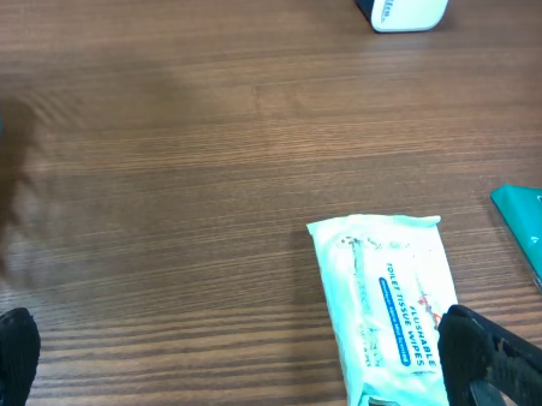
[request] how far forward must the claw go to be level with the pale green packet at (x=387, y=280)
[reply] Approx. 10 centimeters.
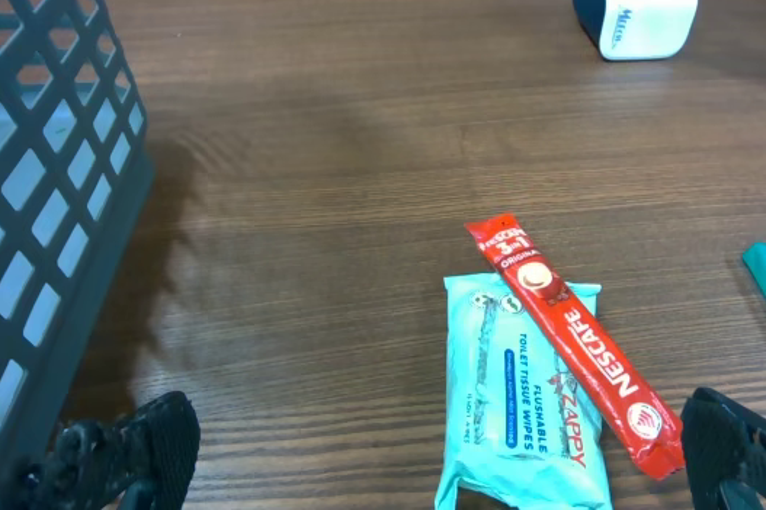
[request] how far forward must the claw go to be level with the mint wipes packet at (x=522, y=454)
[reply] Approx. 6 centimeters.
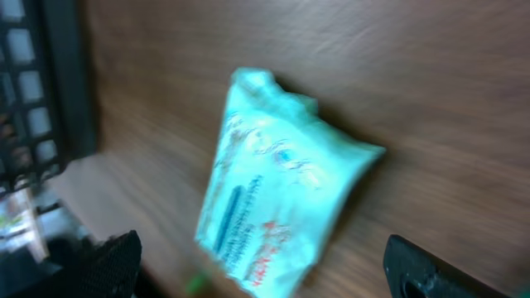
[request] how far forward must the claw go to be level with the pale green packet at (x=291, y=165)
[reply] Approx. 4 centimeters.
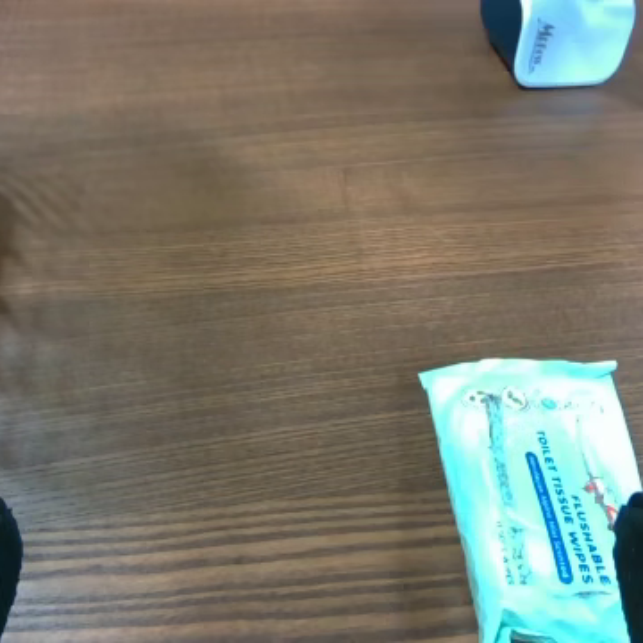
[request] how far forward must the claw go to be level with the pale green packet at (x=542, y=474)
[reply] Approx. 10 centimeters.
